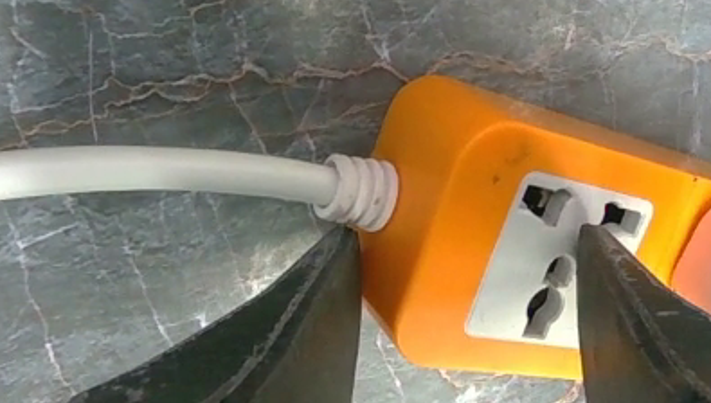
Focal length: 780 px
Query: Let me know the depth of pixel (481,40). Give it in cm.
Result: 15.6cm
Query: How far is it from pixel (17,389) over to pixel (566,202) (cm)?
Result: 10.6cm
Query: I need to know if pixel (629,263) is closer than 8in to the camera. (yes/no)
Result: yes
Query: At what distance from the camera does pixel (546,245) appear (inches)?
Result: 5.6in
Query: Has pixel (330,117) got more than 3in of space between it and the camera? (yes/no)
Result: yes
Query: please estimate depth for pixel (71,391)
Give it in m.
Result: 0.158m
